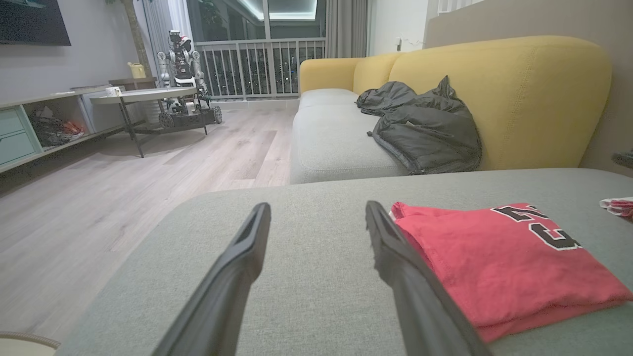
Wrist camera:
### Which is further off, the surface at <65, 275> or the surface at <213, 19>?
the surface at <213, 19>

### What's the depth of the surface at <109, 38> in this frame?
2.76 metres

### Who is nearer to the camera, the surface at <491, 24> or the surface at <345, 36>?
the surface at <491, 24>

